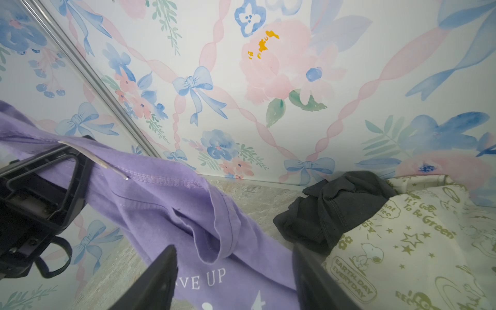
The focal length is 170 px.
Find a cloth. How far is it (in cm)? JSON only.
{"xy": [341, 202], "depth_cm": 38.6}
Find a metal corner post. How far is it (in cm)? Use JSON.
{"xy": [40, 16], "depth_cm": 51.4}
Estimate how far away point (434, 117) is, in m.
0.329
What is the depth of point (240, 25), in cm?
35.9
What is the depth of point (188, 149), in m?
0.723
